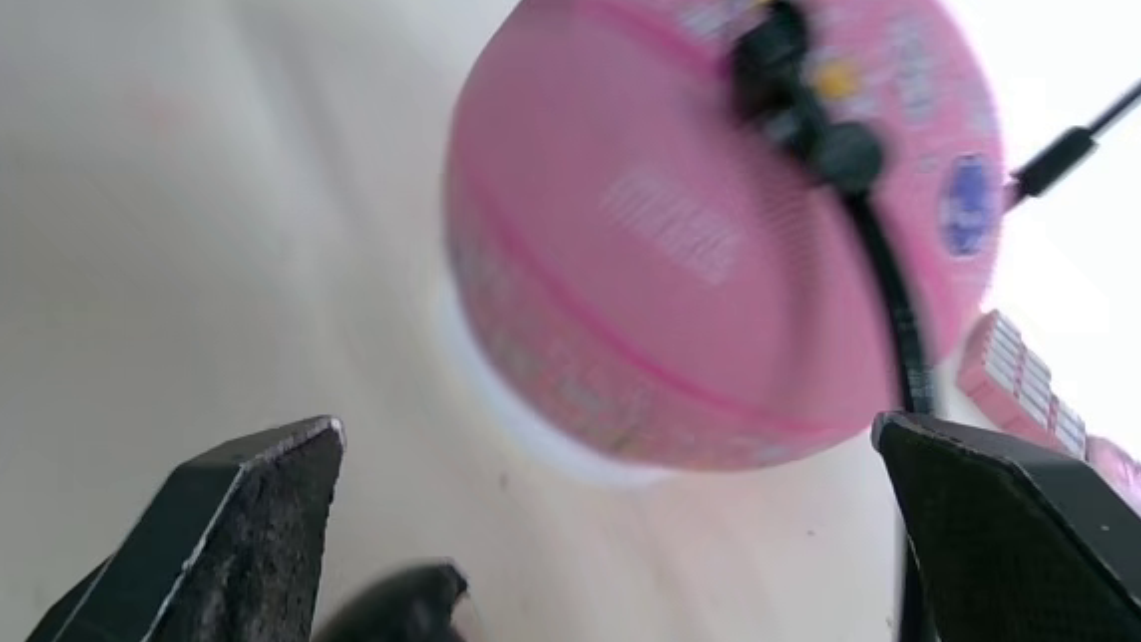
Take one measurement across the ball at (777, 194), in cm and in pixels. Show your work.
Actual span ~ 15.1 cm
Edge pixels: (445, 194), (1002, 194)
Span in the image = 1002 - 445 = 557 px
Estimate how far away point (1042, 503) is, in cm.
6.9
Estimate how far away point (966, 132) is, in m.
0.198
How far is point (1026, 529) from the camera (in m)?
0.070
